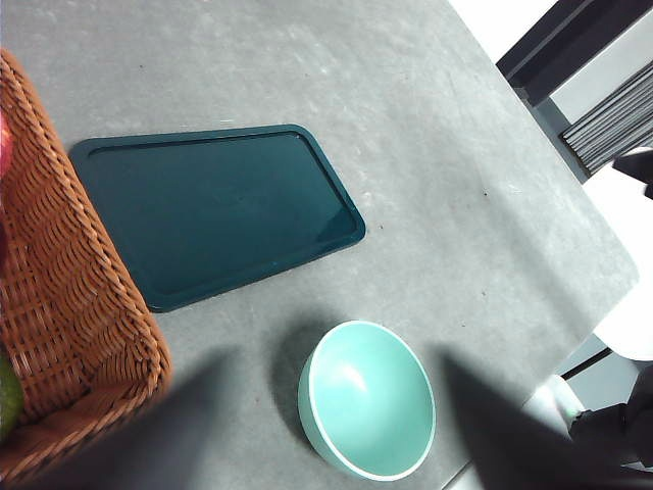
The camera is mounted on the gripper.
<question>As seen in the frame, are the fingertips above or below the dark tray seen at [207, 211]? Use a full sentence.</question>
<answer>The fingertips appear below the dark tray seen at [207, 211] in the frame.</answer>
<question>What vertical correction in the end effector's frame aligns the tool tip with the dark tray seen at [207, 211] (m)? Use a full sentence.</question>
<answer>The up/down move of the end effector in its own frame that lines it up with the dark tray seen at [207, 211] is 0.047 m down.</answer>
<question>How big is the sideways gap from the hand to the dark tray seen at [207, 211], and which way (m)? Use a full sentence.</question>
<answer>Relative to the jaws, the side-to-side position of the dark tray seen at [207, 211] is 0.116 m left.</answer>
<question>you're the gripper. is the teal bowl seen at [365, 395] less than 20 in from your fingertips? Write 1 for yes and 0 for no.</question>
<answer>1</answer>
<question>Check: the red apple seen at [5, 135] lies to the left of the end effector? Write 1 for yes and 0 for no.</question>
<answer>1</answer>
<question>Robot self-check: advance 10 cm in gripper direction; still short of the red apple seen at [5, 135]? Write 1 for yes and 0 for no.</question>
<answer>1</answer>
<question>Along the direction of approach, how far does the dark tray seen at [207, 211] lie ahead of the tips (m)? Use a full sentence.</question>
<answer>Ignoring sideways offset, the dark tray seen at [207, 211] is ahead of the fingertips along the approach axis by 0.299 m.</answer>
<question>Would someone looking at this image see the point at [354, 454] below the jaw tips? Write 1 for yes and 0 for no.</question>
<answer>1.</answer>
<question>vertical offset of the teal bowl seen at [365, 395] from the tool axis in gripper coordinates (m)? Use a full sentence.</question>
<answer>The up/down offset of the teal bowl seen at [365, 395] from the tool axis, in the gripper frame, is 0.198 m down.</answer>
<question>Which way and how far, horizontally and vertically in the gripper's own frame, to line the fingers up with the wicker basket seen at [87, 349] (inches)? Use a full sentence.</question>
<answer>The sideways and vertical offset from the gripper's axis to the wicker basket seen at [87, 349] is 6.3 in left and 3.8 in down.</answer>
